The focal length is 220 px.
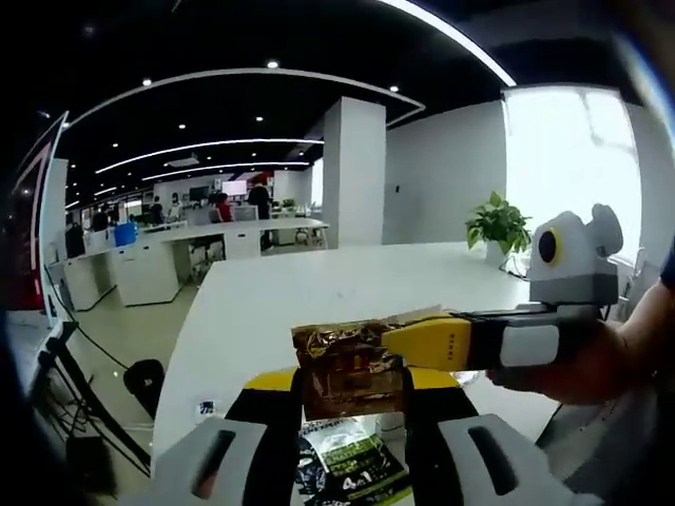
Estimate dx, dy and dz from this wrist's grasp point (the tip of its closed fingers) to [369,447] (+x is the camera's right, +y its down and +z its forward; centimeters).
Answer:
(2.9, 16.7, 7.6)

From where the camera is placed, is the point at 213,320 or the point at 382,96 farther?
the point at 382,96

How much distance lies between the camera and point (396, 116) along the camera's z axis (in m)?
2.985

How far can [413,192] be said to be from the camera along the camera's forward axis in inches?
123.29

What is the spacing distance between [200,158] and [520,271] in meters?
6.361

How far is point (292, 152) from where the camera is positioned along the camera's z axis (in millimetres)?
5125

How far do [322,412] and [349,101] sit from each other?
3189 millimetres

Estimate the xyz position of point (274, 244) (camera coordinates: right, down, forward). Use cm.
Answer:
(-159.4, -47.7, 466.8)

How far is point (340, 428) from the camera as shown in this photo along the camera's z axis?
230 mm

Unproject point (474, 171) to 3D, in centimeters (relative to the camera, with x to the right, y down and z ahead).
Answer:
(151.2, -113.3, 218.1)

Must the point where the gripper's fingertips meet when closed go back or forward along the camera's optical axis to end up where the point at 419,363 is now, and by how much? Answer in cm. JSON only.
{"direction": "back", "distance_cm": 1.9}

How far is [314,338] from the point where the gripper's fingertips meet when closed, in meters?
0.018

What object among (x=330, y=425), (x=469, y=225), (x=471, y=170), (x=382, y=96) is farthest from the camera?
(x=382, y=96)

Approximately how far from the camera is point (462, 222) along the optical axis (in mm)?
2449

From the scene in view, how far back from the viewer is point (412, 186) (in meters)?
3.121

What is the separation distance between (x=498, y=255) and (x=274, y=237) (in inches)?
175.26

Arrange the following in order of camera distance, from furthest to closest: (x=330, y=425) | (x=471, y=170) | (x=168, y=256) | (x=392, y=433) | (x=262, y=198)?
(x=262, y=198) > (x=471, y=170) > (x=168, y=256) > (x=330, y=425) > (x=392, y=433)

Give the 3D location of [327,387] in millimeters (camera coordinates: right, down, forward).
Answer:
(-12, 71, 116)

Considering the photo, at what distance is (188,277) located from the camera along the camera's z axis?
262.1cm

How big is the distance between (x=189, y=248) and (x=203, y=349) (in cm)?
330.9

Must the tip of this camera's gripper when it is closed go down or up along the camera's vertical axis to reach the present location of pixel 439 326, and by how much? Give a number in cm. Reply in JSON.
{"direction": "up", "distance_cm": 2.0}

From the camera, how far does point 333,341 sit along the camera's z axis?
12.5cm

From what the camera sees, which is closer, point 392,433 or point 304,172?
point 392,433

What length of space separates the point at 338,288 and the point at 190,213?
4075 millimetres

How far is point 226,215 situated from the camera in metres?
3.320

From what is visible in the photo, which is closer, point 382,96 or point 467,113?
point 467,113

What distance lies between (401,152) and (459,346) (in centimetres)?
375.7
